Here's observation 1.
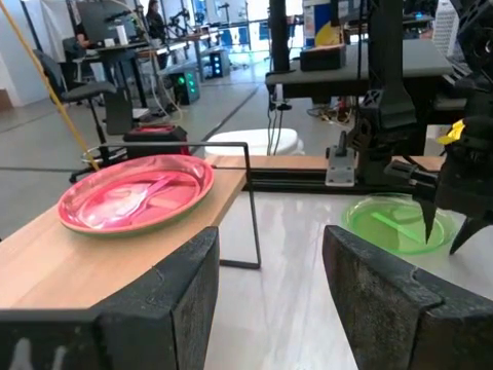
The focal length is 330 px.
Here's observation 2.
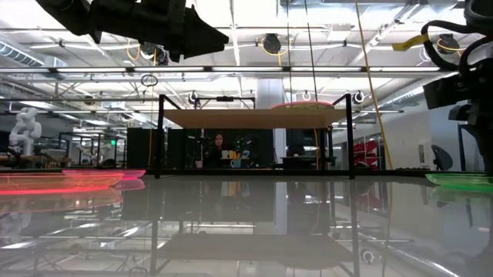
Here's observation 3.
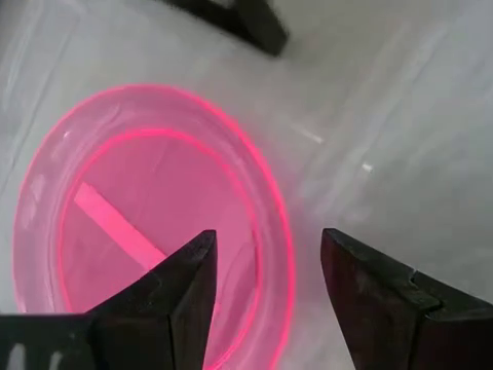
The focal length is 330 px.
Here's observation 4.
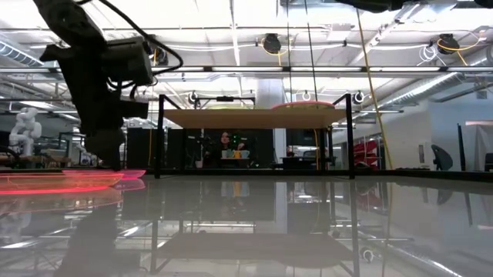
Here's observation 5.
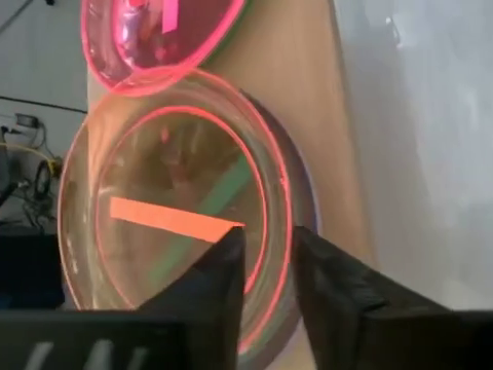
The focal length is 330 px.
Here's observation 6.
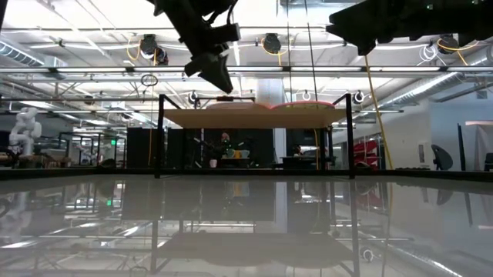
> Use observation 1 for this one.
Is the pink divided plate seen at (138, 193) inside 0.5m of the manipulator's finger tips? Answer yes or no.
yes
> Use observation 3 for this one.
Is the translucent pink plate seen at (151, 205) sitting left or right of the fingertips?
left
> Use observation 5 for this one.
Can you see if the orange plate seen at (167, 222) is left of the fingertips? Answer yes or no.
yes
